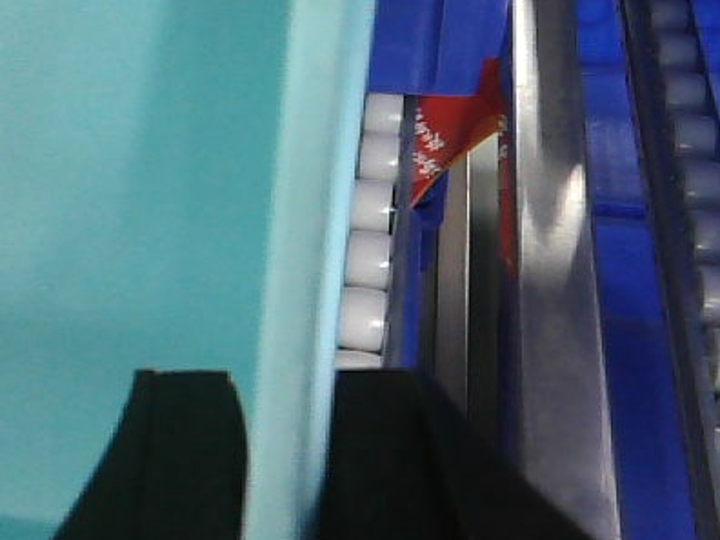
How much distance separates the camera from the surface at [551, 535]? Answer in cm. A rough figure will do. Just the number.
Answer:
8
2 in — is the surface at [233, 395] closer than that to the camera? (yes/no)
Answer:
No.
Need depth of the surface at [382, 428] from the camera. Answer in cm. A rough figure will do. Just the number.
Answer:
10
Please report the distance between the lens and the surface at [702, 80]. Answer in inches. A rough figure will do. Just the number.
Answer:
22
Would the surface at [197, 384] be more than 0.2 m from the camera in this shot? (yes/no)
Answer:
No.
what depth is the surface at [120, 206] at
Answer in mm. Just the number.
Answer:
200
